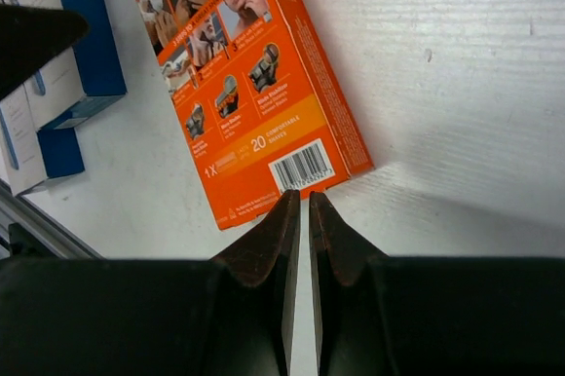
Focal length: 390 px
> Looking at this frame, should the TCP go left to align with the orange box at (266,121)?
Yes
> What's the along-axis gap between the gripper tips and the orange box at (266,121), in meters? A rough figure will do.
Something like 0.05m.
